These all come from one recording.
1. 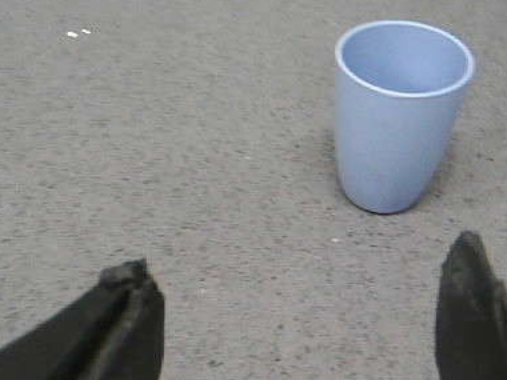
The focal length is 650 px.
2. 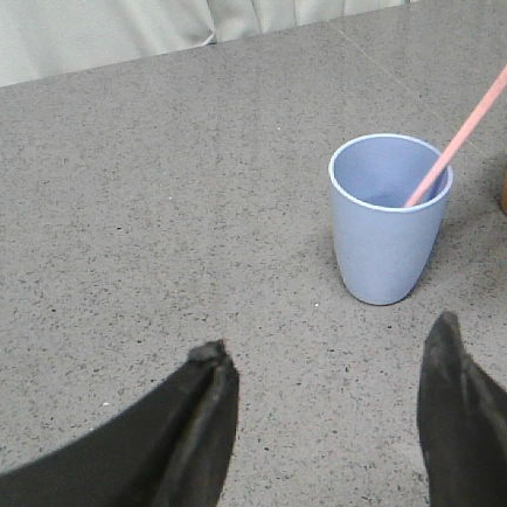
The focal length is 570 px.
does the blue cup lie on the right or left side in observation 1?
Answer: right
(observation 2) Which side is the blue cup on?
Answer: right
